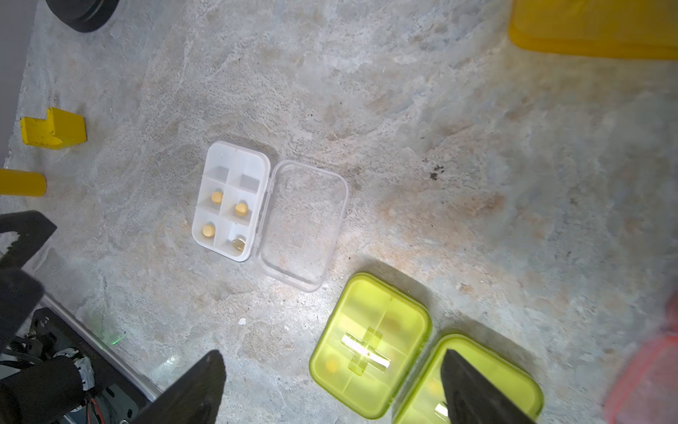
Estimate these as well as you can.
**Which side of the fingers is the yellow block seen at <55, 133> on, and how far over? Use a full sentence.**
Centering the tool tip on the yellow block seen at <55, 133> calls for a sideways translation of 31.1cm left.

**How far do you have to raise or lower the gripper, in its own frame, to point straight at the yellow block seen at <55, 133>? Use a full sentence.**
In the tool frame, the up-or-down offset from the tool line to the yellow block seen at <55, 133> is 5.5cm up.

**How far in front of the end effector tip, along its axis, is the yellow block seen at <55, 133>? Use a full sentence.**
For the fingertips to be even with the yellow block seen at <55, 133>, the arm must advance 21.9cm.

